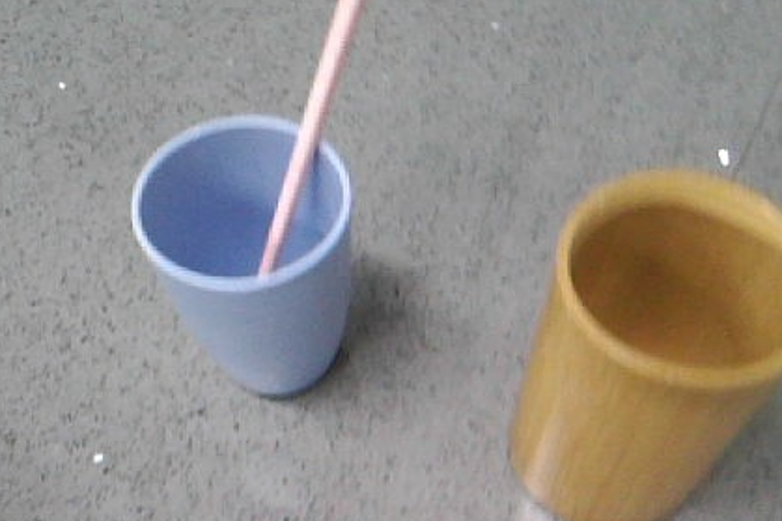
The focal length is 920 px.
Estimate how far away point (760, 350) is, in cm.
30.5
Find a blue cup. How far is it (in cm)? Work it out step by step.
Location: (206, 191)
Edge pixels: (242, 116), (242, 385)
Apparent size = 385 - 116 = 269 px
Real size: about 10.9 cm
Depth = focal length * real size / apparent size = 920 * 10.9 / 269 = 37.3 cm
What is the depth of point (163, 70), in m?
0.511
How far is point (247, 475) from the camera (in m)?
0.393
